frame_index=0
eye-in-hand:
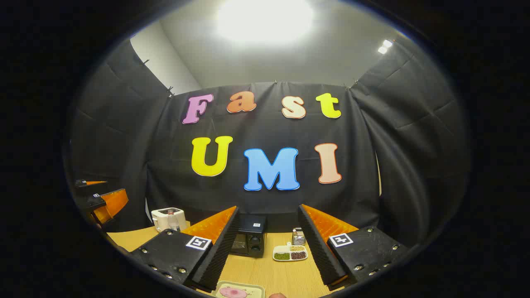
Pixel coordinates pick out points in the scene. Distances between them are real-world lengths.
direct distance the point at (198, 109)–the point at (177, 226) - 1.045 m
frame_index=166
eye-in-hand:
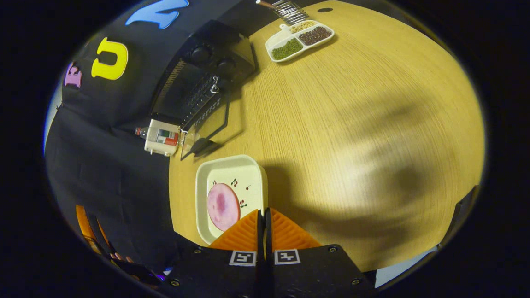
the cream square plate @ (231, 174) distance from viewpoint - 0.200 m
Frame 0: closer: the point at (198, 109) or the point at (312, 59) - The point at (198, 109)
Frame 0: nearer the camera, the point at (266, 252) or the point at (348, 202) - The point at (266, 252)
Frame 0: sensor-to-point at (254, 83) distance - 1.125 m
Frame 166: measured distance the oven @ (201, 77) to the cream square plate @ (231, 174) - 0.319 m
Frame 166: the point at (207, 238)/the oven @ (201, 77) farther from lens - The oven @ (201, 77)
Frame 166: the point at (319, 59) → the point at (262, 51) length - 0.197 m
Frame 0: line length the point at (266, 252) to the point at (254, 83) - 1.457 m
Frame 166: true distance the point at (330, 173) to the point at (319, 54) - 0.229 m
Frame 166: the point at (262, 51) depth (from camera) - 0.320 m
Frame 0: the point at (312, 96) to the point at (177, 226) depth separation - 0.579 m
